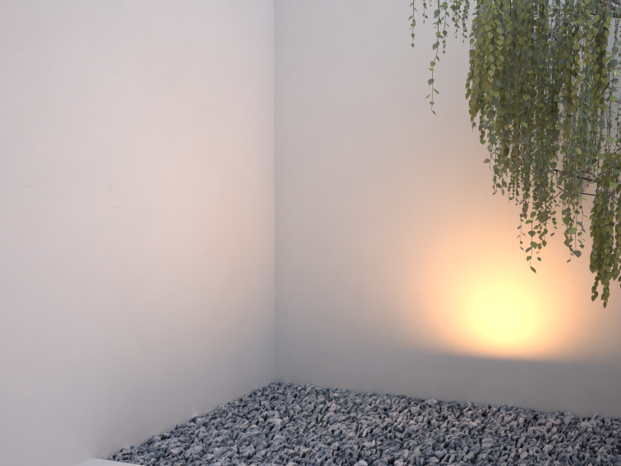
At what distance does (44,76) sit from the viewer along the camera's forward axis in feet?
10.3

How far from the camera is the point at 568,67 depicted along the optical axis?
7.22ft

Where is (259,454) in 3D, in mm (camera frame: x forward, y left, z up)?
(3337, 220, -1051)

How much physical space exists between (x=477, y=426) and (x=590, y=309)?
90 cm

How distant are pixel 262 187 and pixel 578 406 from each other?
234 centimetres

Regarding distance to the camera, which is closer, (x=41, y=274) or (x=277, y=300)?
(x=41, y=274)

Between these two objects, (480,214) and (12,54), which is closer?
(12,54)

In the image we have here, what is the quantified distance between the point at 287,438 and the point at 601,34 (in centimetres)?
244

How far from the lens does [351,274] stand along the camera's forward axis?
434cm

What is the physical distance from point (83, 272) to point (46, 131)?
60cm

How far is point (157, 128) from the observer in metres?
3.69

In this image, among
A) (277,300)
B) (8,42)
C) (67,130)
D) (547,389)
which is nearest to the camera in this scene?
(8,42)

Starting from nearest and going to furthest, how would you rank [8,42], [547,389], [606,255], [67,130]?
1. [606,255]
2. [8,42]
3. [67,130]
4. [547,389]

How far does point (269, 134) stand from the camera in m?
4.52

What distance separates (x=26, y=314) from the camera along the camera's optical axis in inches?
121

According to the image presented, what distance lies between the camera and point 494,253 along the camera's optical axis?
12.7 feet

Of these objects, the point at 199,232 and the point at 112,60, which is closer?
the point at 112,60

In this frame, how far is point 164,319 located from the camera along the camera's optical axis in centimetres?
375

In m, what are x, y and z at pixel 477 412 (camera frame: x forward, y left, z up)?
(3.77, -0.94, -1.02)

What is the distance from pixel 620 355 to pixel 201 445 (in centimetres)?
224

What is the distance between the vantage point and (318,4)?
4.37 meters

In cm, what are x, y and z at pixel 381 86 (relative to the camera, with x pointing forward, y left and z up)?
(419, -41, 86)

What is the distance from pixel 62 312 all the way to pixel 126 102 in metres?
1.00
